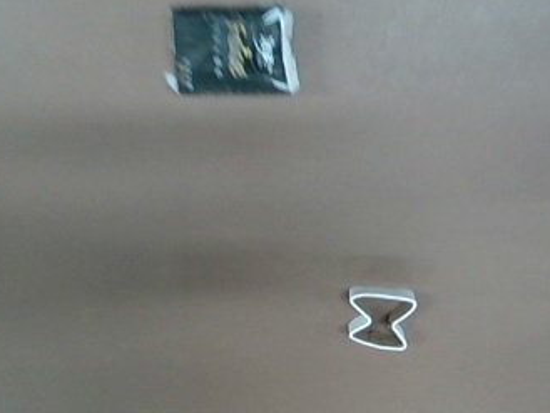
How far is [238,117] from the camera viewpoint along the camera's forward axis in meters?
0.430

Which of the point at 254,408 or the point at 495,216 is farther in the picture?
the point at 254,408

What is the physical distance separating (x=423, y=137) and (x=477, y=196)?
0.054m

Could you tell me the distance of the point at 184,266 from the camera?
0.460m

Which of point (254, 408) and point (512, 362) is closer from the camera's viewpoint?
point (512, 362)

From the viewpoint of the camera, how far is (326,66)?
0.414 metres

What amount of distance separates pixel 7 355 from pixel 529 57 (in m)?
0.422

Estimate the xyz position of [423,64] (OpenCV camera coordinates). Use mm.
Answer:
(95, -91, 407)

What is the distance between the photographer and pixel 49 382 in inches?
19.47

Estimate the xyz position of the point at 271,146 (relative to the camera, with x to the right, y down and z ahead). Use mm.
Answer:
(-1, -40, 433)

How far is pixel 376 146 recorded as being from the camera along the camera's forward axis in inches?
16.70

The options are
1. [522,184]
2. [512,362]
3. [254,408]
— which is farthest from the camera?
[254,408]

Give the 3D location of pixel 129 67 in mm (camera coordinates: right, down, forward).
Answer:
(-94, -90, 429)

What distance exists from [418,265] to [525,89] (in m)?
0.137

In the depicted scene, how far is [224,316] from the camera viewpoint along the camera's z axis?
1.534ft

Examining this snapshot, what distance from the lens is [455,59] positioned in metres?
0.403

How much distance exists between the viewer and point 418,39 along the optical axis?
15.87 inches

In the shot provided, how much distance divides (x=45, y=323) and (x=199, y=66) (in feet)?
0.734

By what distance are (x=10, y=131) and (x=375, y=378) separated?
1.001ft

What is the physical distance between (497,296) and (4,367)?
363 mm

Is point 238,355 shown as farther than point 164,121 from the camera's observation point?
Yes

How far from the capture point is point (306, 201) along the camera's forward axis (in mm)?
439

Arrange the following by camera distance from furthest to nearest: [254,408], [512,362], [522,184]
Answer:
[254,408] > [512,362] > [522,184]
